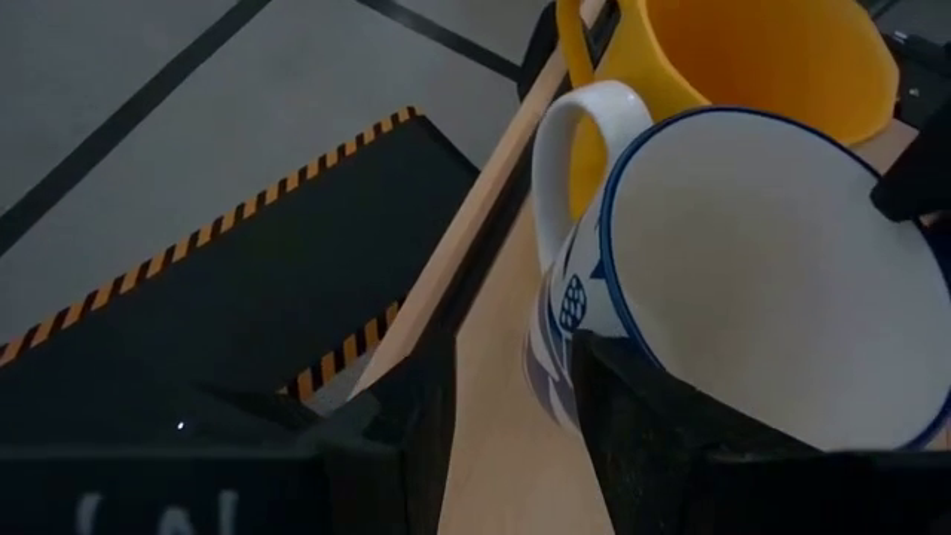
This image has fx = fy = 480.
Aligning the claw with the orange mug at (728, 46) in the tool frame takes 0.087 m right and 0.075 m up.
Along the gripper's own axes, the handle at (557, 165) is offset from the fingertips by 0.015 m right, 0.035 m up and 0.061 m forward.
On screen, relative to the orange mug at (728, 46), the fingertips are lower.
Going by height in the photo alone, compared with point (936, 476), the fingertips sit higher.
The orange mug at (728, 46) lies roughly 0.157 m from the fingertips.
